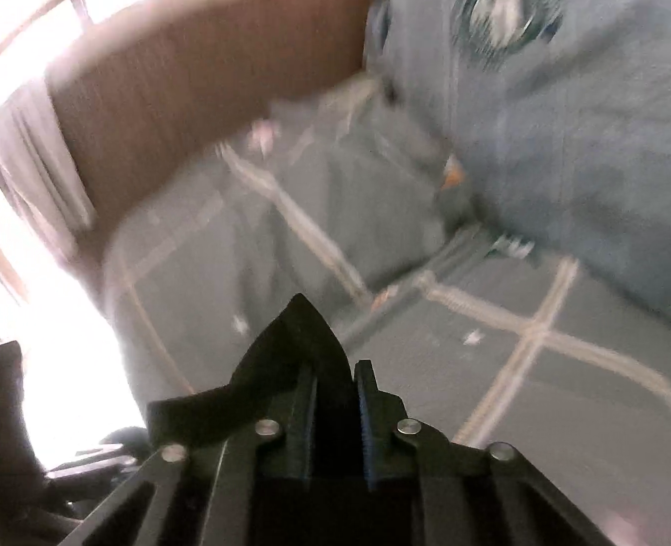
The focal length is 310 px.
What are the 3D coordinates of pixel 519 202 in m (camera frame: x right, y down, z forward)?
(0.210, -0.083, 0.303)

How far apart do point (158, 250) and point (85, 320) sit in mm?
336

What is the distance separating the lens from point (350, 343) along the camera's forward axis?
0.927 ft

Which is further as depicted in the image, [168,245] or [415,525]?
[168,245]

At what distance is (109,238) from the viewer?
1.446 ft

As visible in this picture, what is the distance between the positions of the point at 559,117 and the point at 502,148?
84 mm

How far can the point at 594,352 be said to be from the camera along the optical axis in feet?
0.600

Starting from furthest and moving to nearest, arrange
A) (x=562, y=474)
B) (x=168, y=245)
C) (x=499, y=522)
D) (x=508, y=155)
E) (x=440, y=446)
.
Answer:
(x=168, y=245) > (x=508, y=155) > (x=562, y=474) > (x=440, y=446) > (x=499, y=522)

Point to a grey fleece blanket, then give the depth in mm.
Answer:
(552, 394), 175 mm

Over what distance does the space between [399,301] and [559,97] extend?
0.282 meters

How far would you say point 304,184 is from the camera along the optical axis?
356 millimetres

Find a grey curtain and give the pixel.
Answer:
[37,164]

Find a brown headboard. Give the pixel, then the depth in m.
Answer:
(167,78), 0.386 m

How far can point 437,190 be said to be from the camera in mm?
359

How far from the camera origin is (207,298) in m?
0.295

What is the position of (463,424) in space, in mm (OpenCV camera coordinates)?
(92, 106, 187)

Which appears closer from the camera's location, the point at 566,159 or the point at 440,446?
the point at 440,446

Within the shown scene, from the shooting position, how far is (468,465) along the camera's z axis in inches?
2.45

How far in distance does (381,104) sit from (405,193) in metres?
0.162

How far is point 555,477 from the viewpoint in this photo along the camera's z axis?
5.00 inches
